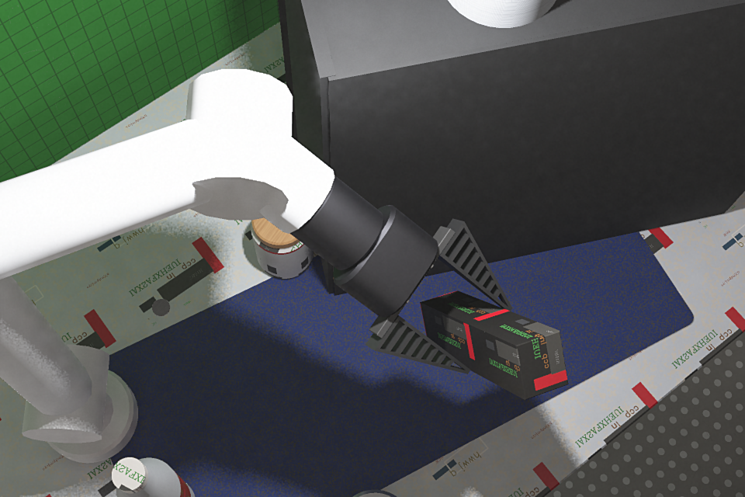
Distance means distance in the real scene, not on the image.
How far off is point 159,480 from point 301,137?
1.310ft

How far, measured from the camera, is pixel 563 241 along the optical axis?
123.9 centimetres

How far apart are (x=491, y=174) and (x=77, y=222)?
0.442 meters

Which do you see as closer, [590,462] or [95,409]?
[95,409]

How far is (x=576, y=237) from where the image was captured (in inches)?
48.68

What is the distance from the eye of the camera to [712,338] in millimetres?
1227

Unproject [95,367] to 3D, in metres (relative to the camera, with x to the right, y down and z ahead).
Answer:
(-0.285, 0.123, 1.050)

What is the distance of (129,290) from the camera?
4.035 feet

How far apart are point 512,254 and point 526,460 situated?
0.809 feet

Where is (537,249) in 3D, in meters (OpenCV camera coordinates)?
(0.201, 0.001, 1.246)

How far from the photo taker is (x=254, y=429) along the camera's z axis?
1171mm

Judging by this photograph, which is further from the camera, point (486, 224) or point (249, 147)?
point (486, 224)

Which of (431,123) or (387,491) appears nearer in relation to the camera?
(431,123)

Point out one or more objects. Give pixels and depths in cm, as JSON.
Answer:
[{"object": "coin", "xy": [161, 307], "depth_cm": 122.1}]

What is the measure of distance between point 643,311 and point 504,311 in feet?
1.414

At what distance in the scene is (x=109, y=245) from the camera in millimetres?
1250

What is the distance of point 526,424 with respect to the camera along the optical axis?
1.184 m

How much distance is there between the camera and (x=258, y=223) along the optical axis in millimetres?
1141
